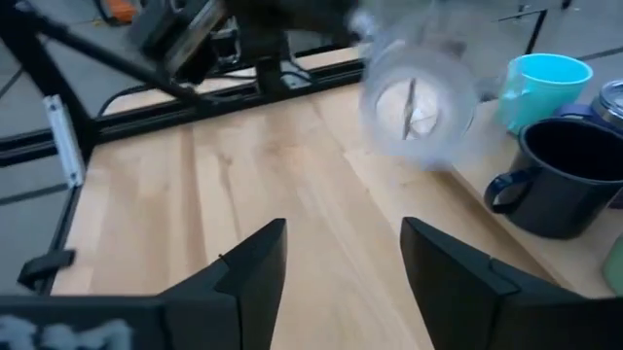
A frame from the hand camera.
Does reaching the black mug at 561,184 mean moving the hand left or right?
Right
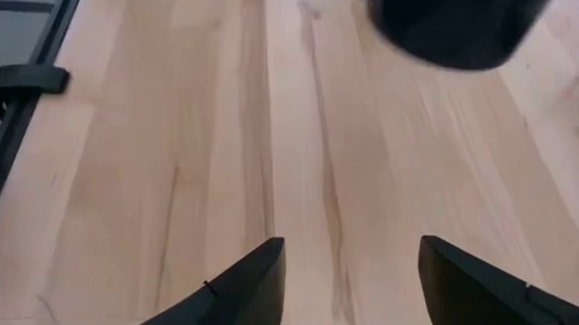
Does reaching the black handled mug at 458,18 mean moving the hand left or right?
Right
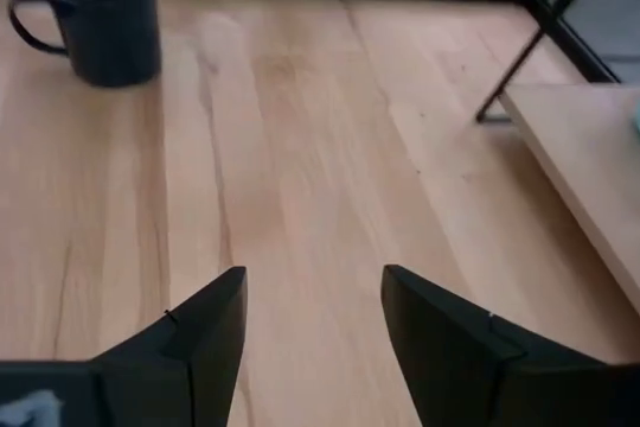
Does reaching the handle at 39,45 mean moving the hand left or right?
Left
